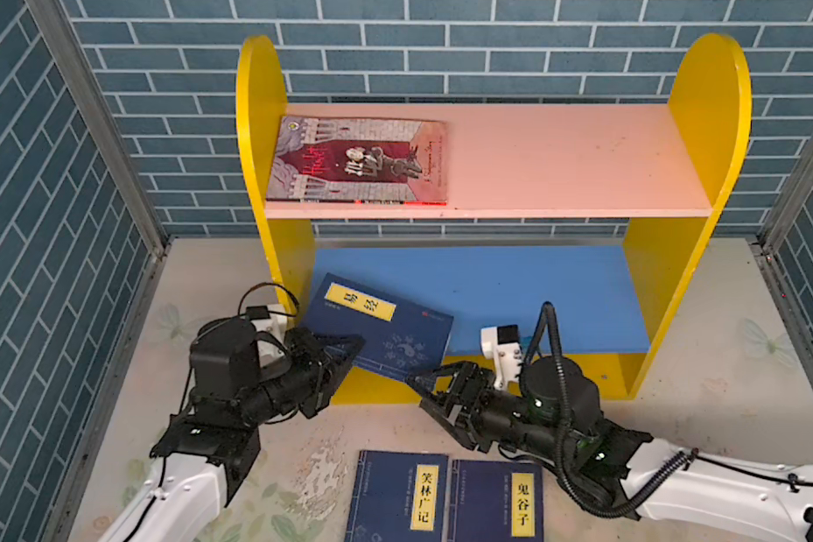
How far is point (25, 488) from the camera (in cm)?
88.6
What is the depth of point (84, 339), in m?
1.04
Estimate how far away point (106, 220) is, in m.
1.11
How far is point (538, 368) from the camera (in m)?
0.65
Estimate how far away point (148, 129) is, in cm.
110.3
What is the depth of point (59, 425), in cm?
96.6
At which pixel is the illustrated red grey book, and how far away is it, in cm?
(363, 161), 74.1 cm
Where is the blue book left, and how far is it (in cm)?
(395, 520), 87.2 cm
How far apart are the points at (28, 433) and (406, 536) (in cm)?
54.0
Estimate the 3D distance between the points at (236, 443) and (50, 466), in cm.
51.2
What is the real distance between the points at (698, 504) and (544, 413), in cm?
16.0
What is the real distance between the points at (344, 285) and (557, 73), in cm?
49.1
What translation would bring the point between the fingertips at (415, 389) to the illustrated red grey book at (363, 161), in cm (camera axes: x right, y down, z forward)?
-5.8, -26.8, -4.5
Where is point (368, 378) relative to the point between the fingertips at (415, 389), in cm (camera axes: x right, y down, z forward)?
-5.8, -1.2, 0.9
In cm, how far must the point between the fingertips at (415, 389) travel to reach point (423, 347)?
7.3
